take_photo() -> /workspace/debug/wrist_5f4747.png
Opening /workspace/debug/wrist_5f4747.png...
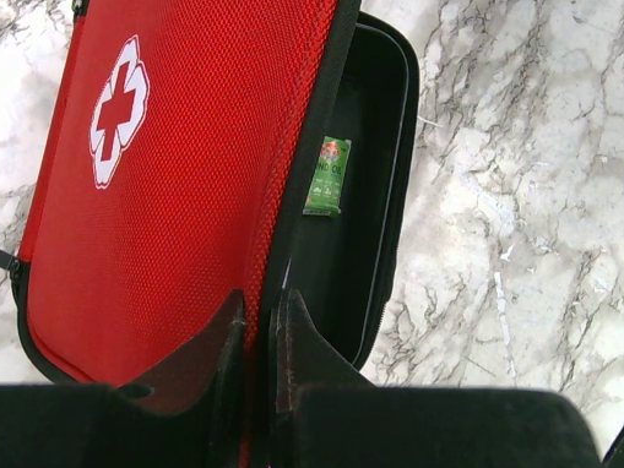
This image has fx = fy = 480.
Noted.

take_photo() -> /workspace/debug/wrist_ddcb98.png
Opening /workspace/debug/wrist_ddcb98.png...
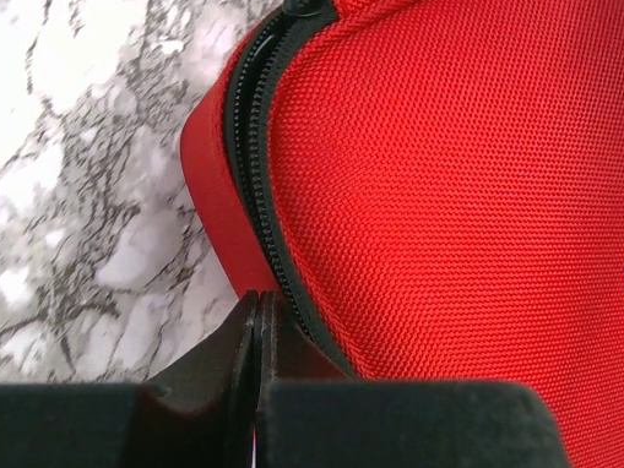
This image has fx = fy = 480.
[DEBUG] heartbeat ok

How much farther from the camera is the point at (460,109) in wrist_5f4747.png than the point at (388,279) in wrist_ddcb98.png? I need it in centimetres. 29.9cm.
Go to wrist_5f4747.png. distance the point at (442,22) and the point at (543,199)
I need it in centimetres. 18.0cm.
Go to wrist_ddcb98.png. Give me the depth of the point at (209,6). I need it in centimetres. 19.8cm.
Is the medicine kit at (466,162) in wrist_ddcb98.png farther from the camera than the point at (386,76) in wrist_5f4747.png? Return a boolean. False
